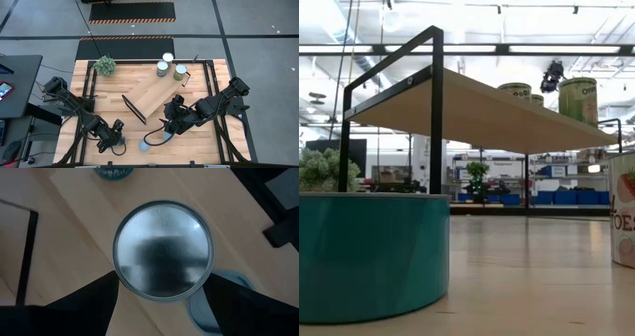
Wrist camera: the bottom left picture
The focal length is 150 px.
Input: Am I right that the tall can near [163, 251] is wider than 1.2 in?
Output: yes
